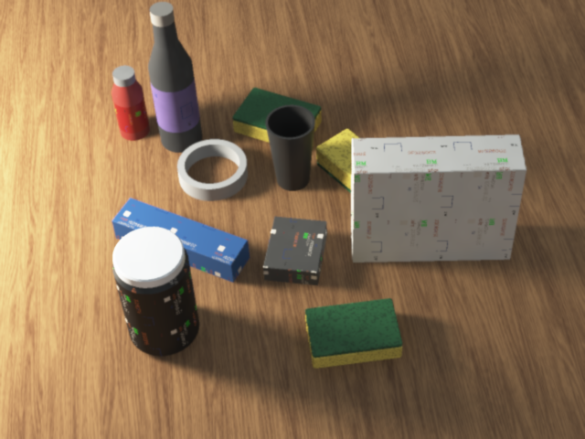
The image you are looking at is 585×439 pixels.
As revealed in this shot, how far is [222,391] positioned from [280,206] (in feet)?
0.98

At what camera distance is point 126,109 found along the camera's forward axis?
1.50 m

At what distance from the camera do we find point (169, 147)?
152.4cm

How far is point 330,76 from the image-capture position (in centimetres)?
162.3

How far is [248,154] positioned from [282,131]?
9.2cm

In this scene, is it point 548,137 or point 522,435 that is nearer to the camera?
point 522,435

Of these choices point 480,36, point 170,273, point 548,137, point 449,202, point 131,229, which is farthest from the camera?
point 480,36

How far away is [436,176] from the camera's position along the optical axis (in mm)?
1260

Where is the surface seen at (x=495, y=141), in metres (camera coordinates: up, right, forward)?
(0.094, 0.244, 1.284)

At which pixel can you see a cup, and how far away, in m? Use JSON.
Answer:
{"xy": [292, 149], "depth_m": 1.398}

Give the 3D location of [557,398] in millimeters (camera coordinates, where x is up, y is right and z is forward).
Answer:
(-207, 306, 1240)

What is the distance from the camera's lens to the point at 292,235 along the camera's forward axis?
54.38 inches

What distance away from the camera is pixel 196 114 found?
1494 millimetres

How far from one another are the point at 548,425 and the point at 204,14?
880 mm

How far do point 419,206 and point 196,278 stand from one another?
11.83 inches

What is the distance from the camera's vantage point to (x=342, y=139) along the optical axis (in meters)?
1.48

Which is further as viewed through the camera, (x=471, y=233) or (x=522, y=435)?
(x=471, y=233)

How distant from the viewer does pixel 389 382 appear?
1262 millimetres
